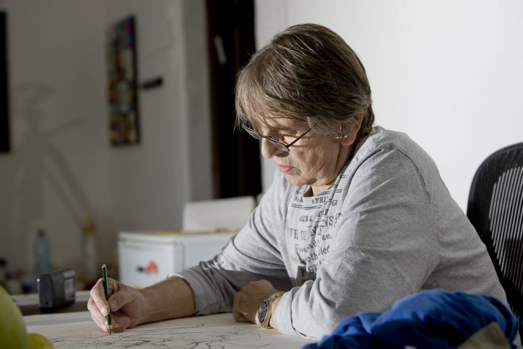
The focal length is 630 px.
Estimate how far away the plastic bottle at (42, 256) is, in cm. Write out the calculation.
Opposite edges: (40, 228), (43, 274)
Actual span ≈ 33.8 cm
Span in the image = √((43 - 40)² + (274 - 228)²) = 46 px
Depth = focal length · actual span / span in the image = 630 · 33.8 / 46 = 462.9 cm
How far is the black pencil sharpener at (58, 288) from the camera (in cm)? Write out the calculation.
Opposite edges: (56, 271), (56, 310)
Actual span ≈ 9.1 cm
Span in the image = 310 - 271 = 39 px
Depth = focal length · actual span / span in the image = 630 · 9.1 / 39 = 147.0 cm
